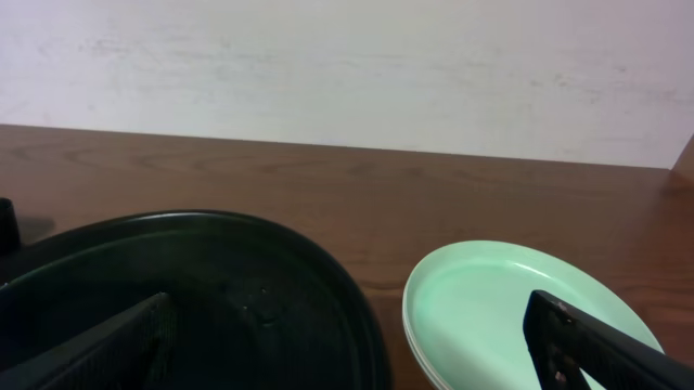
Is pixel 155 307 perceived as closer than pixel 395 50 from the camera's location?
Yes

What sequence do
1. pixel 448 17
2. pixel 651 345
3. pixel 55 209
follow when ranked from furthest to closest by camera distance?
pixel 448 17
pixel 55 209
pixel 651 345

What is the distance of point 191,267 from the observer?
33.8 centimetres

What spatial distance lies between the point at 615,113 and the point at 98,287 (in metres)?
0.742

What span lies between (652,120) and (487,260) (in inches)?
18.39

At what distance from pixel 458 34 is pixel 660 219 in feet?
1.241

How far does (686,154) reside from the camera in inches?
23.17

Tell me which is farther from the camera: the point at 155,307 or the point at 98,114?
the point at 98,114

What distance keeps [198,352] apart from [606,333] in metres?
0.267

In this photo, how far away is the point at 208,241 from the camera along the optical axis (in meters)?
0.371

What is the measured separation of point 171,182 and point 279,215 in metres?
0.170

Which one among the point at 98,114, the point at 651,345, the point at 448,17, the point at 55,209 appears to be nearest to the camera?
the point at 651,345

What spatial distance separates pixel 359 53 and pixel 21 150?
541 mm

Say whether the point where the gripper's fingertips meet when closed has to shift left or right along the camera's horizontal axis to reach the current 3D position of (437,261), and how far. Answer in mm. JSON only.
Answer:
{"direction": "right", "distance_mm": 88}

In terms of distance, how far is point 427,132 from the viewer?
0.601 meters

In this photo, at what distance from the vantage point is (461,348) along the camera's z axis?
0.273 meters

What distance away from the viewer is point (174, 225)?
377 mm

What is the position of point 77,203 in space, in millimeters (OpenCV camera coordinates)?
(-325, 12, 425)

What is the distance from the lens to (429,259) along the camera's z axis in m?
0.325

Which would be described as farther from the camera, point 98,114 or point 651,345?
point 98,114

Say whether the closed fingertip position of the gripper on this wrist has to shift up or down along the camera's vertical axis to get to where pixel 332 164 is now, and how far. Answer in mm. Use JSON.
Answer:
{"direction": "up", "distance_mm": 81}

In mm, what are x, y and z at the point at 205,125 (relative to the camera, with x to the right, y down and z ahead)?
(-241, -119, 611)

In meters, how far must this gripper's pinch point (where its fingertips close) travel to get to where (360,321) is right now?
0.197

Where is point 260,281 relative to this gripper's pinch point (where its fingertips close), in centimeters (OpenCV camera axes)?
(-7.7, 4.7, 23.3)

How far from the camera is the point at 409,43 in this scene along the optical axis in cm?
53.0

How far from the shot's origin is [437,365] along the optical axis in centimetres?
25.8

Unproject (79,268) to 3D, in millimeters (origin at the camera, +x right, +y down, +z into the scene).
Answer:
(-248, 70, 326)
